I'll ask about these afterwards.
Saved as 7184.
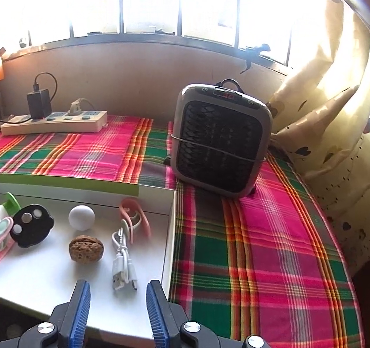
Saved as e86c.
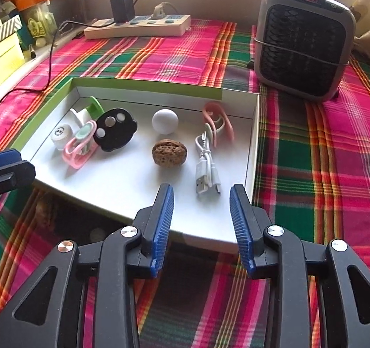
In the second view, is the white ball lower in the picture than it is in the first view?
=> No
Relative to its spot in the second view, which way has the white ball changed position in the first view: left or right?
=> Left
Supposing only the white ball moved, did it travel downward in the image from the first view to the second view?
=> No
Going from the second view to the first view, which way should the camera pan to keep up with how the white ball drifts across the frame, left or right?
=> Left
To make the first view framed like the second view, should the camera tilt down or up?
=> Down
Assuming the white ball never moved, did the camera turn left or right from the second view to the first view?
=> Right
